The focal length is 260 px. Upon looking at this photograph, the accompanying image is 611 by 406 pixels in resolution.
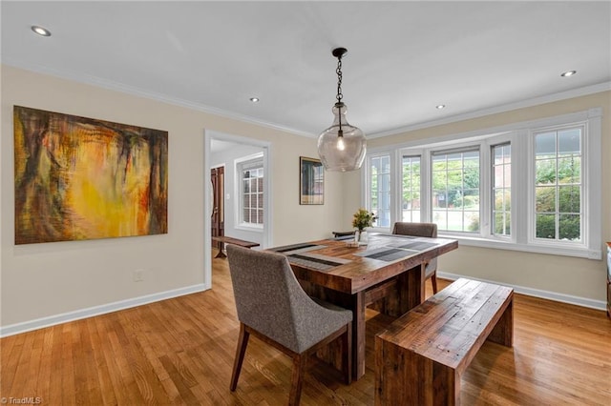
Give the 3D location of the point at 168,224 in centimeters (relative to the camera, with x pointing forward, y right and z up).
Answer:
(310, -162, -25)

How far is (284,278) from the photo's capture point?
4.38 ft

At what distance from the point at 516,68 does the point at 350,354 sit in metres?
2.86

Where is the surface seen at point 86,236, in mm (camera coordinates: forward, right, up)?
(2559, -2142, -331)

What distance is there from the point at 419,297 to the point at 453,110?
2575mm

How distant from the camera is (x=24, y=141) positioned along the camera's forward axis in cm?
226

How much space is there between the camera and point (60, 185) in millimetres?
2408

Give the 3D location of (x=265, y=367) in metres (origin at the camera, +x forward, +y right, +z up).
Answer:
(1.86, -0.28, -1.17)

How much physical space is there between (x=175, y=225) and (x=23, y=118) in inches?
63.0

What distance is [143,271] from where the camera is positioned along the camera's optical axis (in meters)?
2.94

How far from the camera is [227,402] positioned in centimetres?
153

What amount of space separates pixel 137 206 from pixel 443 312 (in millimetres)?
3044

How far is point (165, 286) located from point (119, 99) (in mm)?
2127

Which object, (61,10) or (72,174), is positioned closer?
(61,10)

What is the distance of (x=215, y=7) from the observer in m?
1.65

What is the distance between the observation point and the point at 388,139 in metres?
4.59

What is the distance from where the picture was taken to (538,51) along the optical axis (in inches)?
84.7

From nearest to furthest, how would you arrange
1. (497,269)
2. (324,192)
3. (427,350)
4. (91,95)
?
1. (427,350)
2. (91,95)
3. (497,269)
4. (324,192)

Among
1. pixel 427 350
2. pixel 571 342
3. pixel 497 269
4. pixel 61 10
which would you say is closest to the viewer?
pixel 427 350

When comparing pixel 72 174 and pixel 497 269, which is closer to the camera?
pixel 72 174

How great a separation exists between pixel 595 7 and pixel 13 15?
148 inches

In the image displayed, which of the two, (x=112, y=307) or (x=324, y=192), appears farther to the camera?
(x=324, y=192)

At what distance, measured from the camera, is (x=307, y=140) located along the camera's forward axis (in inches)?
184
